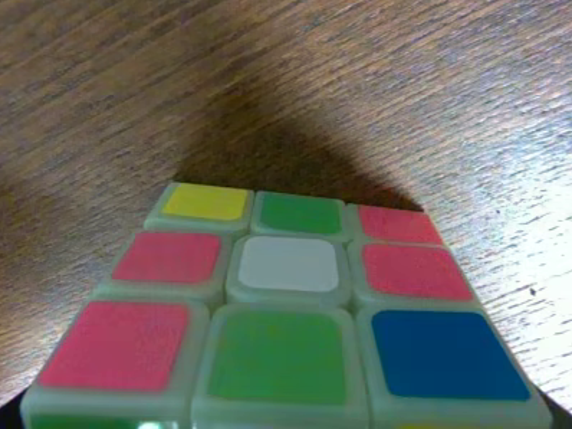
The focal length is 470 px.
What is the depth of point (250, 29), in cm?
8.9
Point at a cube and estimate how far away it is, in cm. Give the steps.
Pixel: (280, 373)
Edge pixels: (201, 366), (358, 366)
Size in the image = 358 - 201 = 157 px
True size: about 1.8 cm
Depth = focal length * true size / size in the image = 470 * 1.8 / 157 = 5.4 cm
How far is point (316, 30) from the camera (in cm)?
8.9
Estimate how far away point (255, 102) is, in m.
0.094
